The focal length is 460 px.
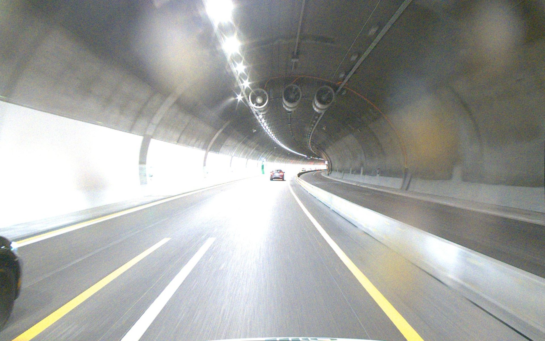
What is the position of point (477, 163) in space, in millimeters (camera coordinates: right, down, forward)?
(9726, -185, 22296)

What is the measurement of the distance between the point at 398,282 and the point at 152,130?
67.4 feet

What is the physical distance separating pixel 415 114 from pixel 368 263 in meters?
22.7

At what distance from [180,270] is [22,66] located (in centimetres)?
774

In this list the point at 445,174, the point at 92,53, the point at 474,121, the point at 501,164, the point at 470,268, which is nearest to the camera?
the point at 470,268

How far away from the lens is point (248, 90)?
36.2 metres

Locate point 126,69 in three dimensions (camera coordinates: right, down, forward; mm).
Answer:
(-5597, -3460, 17008)

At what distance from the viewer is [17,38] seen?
10.6m

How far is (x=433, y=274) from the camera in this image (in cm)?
673

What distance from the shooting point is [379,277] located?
656 centimetres

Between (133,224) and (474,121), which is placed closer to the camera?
(133,224)

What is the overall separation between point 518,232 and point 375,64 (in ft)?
54.1

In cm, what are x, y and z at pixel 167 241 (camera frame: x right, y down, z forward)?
(-228, 147, 956)

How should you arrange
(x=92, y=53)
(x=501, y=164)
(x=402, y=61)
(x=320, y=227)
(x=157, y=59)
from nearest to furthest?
(x=320, y=227) < (x=92, y=53) < (x=157, y=59) < (x=501, y=164) < (x=402, y=61)

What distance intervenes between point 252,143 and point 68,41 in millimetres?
63566

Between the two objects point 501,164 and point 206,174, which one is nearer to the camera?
point 501,164

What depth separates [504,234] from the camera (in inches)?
439

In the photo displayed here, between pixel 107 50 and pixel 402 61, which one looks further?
pixel 402 61

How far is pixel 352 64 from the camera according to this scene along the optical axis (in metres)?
28.2

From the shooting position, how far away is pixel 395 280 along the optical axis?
642cm

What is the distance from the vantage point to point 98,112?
17.2m

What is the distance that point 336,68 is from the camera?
99.8 ft

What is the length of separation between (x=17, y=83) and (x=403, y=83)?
2018 cm
